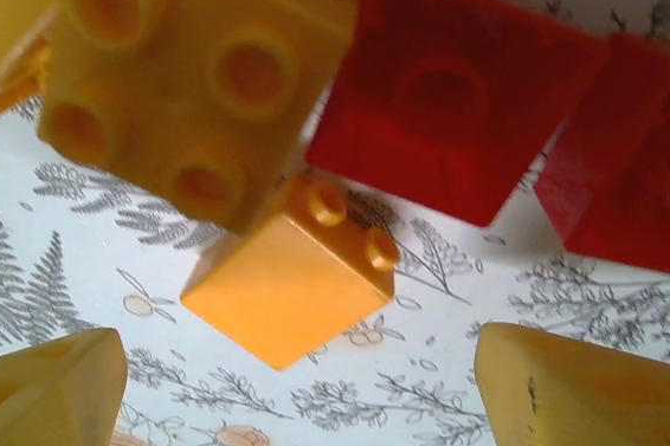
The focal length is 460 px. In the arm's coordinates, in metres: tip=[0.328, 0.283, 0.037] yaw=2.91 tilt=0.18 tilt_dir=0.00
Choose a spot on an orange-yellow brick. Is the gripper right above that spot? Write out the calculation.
Orange-yellow brick: pixel (308, 272)
Spot straight below the gripper: (307, 314)
Offset right in the image ≈ 0.000 m
Offset up in the image ≈ 0.011 m
Image right, in the arm's axes = (cos(yaw), sin(yaw)) = (cos(2.91), sin(2.91)) = (-0.973, 0.230)
Image up, in the arm's axes = (-sin(yaw), cos(yaw)) = (-0.230, -0.973)
Move = offset right × image right + offset up × image up = 0.000 × (-0.973, 0.230) + 0.011 × (-0.230, -0.973) = (-0.003, -0.011) m
Target = tip + move = (0.328, 0.283) + (-0.003, -0.011) = (0.325, 0.272) m
Distance to move = √((-0.003)² + (-0.011)²) = 0.011 m
Lined up (within 0.02 m)? 0.011 < 0.02, so yes
